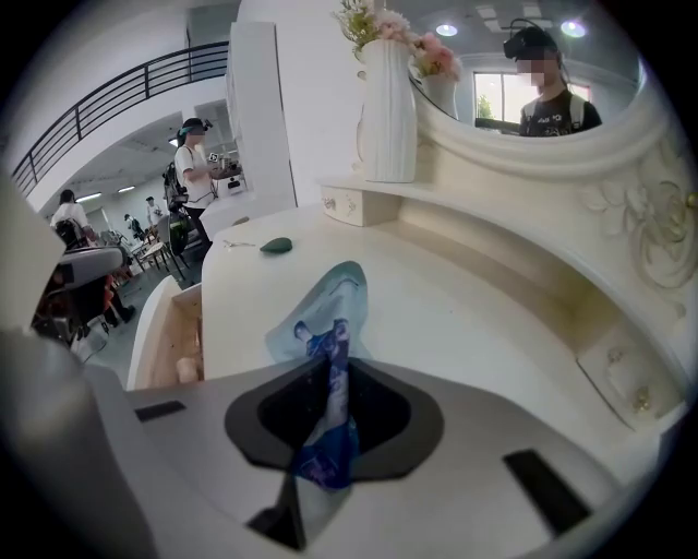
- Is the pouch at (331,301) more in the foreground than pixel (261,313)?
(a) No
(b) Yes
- (b) Yes
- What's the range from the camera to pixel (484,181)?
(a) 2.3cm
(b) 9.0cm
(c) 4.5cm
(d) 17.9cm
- (d) 17.9cm
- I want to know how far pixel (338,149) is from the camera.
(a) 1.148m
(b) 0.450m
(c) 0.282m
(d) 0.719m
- (b) 0.450m
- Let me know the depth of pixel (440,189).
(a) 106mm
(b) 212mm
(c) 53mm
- (b) 212mm
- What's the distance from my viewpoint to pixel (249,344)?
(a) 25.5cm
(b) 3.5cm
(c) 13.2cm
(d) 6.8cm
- (c) 13.2cm
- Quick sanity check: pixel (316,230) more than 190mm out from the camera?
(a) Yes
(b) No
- (a) Yes
